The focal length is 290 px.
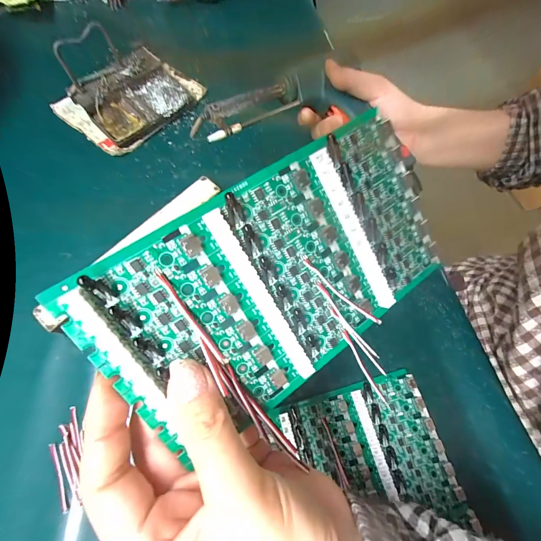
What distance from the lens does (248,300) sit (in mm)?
143

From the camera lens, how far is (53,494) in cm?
23.7

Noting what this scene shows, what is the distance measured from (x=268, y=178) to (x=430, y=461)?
0.25 m

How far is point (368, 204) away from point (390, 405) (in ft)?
0.57

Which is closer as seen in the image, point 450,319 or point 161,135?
point 450,319

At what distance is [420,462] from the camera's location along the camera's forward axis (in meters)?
0.22

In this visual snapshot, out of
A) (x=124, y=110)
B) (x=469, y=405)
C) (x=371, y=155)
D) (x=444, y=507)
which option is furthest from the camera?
(x=124, y=110)

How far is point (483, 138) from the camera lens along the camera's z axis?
30.8cm

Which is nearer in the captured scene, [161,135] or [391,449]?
[391,449]

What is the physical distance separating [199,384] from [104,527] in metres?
0.06

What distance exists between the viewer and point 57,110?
1.180ft

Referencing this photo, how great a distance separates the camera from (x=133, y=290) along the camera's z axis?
4.92 inches

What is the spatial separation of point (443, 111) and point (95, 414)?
38.2 centimetres

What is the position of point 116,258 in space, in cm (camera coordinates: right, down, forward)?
(-6.4, -0.5, 12.3)

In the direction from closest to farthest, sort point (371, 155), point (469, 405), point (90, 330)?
point (90, 330), point (371, 155), point (469, 405)

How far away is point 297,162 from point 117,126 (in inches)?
11.71

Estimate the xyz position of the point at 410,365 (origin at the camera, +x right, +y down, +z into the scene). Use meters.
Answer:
(0.124, 0.085, 0.255)

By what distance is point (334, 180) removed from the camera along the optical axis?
15.0cm

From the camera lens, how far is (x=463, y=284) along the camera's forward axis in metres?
0.35

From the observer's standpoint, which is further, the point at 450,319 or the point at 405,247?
the point at 450,319

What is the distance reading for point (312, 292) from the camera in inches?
6.10

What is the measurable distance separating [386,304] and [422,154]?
22.1 centimetres

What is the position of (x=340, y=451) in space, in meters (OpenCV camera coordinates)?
(0.056, 0.143, 0.228)
